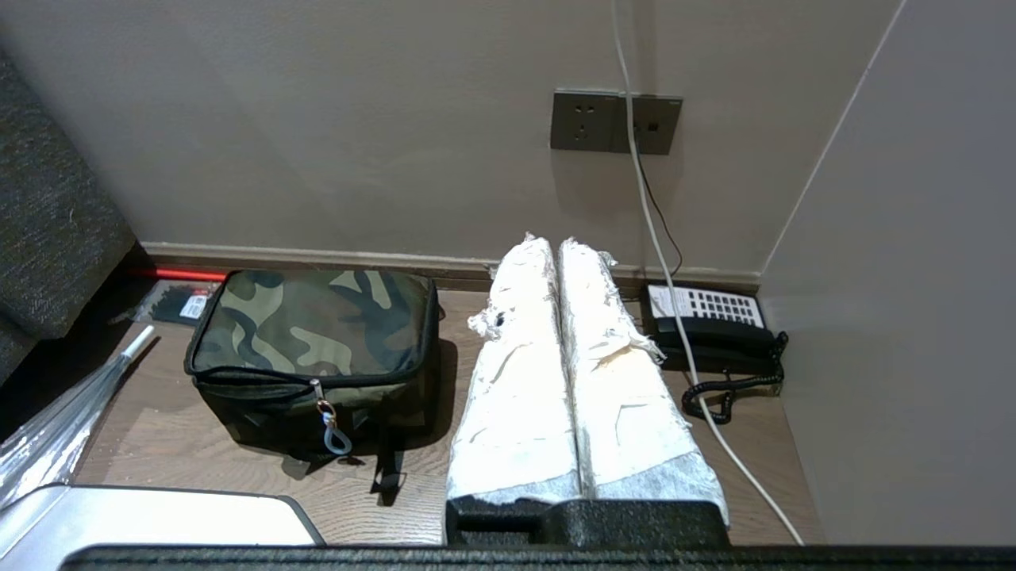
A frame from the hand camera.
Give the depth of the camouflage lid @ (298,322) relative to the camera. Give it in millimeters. 716
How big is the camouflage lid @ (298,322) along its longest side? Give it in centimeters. 30.9
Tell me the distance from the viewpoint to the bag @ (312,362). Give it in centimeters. 68.1
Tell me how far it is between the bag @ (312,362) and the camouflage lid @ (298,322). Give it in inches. 2.8
